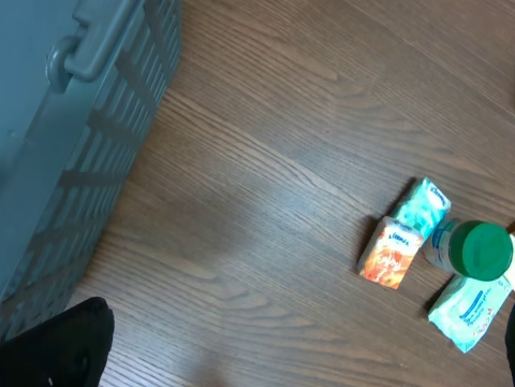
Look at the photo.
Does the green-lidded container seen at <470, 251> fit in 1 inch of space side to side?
no
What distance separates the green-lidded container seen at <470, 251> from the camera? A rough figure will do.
15 inches
